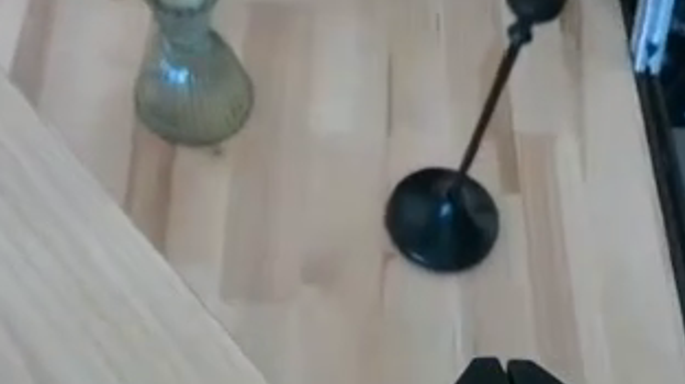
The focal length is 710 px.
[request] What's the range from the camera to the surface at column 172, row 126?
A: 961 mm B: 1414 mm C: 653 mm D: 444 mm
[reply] D: 444 mm
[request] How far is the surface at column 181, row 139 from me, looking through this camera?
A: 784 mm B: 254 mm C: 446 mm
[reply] C: 446 mm
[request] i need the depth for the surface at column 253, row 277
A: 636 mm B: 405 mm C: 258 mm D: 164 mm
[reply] B: 405 mm
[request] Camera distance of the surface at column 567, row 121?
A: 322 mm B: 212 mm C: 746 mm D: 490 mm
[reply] D: 490 mm
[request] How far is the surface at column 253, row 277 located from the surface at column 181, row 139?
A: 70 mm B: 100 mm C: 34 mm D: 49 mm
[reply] B: 100 mm
